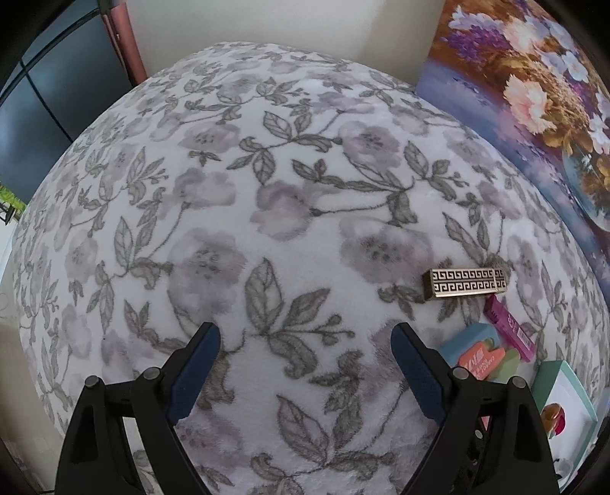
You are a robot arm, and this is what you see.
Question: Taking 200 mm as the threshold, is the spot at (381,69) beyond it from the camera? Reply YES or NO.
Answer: YES

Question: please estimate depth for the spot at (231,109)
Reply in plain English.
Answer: The distance from the camera to the spot at (231,109) is 232 mm.

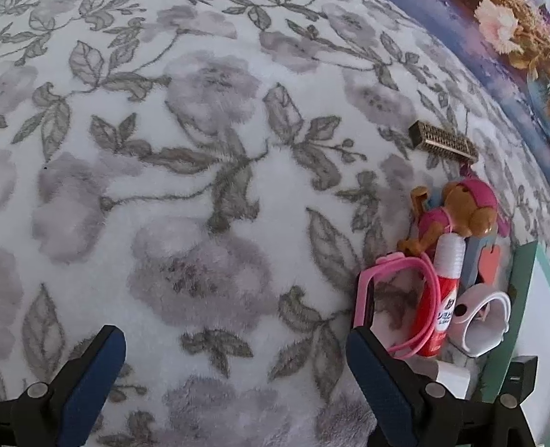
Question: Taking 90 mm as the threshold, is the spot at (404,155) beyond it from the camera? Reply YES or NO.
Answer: YES

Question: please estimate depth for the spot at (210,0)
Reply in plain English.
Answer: The distance from the camera to the spot at (210,0) is 214 mm.

